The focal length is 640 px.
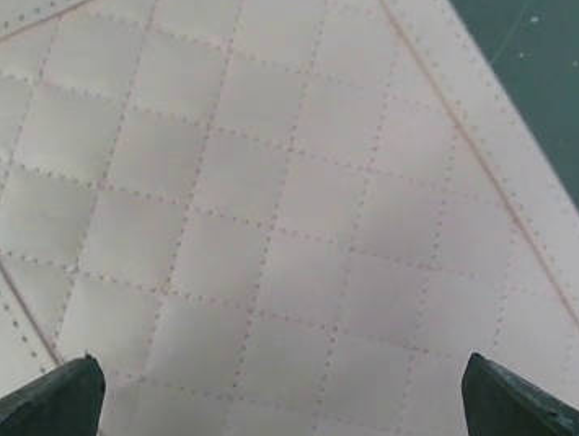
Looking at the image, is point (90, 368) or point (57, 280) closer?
point (90, 368)

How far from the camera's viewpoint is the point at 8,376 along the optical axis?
160 millimetres

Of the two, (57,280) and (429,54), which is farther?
(429,54)

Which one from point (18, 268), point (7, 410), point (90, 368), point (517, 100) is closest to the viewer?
point (7, 410)

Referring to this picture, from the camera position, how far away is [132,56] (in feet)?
0.602

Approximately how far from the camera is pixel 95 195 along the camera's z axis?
0.174 m

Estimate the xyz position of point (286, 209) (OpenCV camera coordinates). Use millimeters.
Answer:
(-1, -2, 181)

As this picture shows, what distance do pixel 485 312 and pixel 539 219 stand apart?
0.033m

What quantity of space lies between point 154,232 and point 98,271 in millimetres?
18

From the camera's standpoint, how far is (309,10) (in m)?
0.194

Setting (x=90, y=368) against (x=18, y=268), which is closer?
(x=90, y=368)

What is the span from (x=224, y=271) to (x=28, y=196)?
5.5 cm

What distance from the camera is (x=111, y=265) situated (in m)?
0.170

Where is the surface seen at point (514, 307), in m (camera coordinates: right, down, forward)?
(0.066, 0.026, 0.184)

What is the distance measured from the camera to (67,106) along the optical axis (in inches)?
6.99

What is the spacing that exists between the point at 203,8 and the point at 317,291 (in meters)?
0.087

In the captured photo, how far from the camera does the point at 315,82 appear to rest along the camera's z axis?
190mm

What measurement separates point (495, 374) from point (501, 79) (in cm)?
22.3

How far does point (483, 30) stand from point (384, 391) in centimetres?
21.6

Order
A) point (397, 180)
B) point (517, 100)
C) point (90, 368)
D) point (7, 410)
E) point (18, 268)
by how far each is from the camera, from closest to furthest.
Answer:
point (7, 410) → point (90, 368) → point (18, 268) → point (397, 180) → point (517, 100)

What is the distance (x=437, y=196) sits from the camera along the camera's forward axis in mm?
188

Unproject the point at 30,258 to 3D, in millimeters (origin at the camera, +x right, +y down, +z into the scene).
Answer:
(-68, 11, 168)

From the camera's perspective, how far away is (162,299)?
0.558ft
